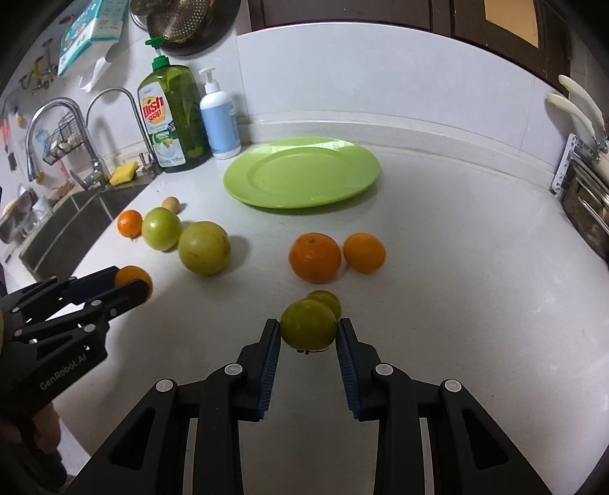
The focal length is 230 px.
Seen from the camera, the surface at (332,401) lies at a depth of 13.5 cm.
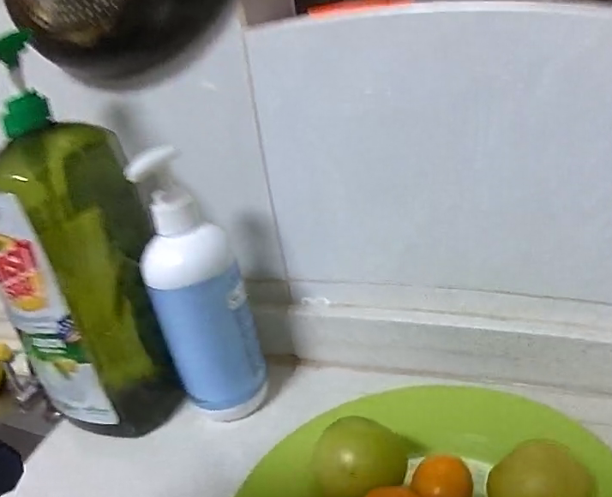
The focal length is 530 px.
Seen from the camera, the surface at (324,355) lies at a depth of 39.6 cm.
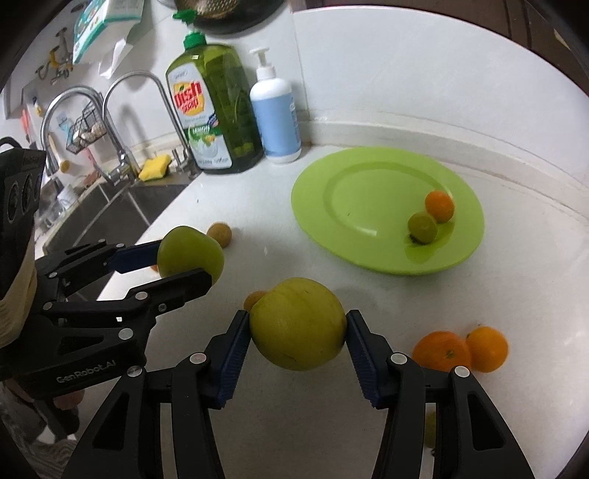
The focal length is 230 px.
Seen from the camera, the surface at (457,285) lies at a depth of 16.6 cm.
